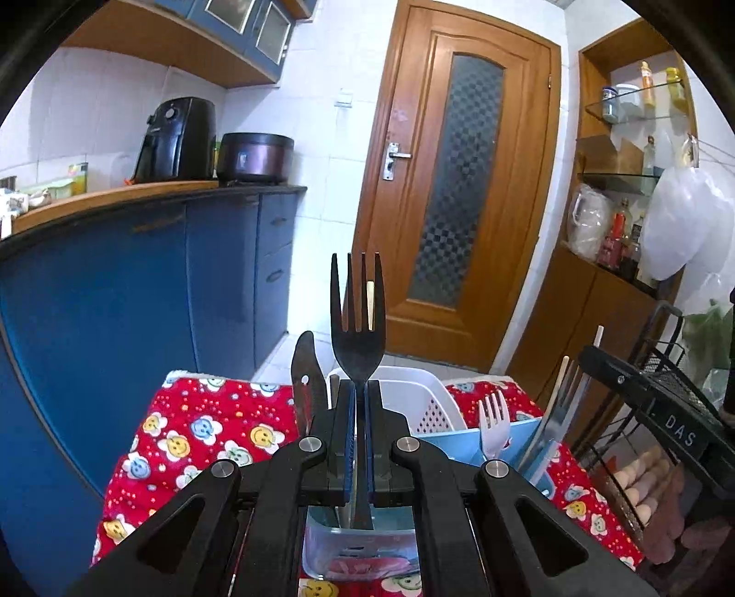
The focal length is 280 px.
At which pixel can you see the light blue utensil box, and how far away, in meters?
(362, 546), 0.111 meters

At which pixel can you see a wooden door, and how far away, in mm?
(459, 183), 1129 mm

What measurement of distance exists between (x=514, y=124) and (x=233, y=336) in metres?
1.50

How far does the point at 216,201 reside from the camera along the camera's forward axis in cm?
62.1

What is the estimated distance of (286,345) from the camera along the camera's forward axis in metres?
1.44

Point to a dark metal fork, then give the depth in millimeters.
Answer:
(358, 351), 126 millimeters

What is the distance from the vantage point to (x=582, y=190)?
2.709 feet

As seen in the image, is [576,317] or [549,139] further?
[549,139]

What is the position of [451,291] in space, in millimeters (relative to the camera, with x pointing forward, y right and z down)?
(1351, 445, -113)

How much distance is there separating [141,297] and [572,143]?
1.69 metres

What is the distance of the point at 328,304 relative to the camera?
145.8 cm

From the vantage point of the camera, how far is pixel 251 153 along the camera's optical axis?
2.877 ft

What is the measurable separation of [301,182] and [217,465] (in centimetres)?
134.3

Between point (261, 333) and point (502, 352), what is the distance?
4.050 feet

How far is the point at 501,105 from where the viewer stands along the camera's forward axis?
3.051 ft

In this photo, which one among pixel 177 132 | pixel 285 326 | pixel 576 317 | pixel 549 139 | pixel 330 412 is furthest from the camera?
pixel 285 326

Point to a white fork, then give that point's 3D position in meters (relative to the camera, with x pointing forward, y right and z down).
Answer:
[494, 420], at (0.171, 0.092, 0.073)

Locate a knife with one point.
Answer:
(305, 381)

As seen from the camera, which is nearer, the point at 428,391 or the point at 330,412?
the point at 330,412

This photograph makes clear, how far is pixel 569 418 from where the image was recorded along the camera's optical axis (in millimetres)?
162

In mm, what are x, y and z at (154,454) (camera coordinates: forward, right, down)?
(221, -228, 154)

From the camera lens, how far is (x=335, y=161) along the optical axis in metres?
1.15

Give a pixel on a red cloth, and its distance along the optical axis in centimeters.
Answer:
[206,427], 27.8 centimeters
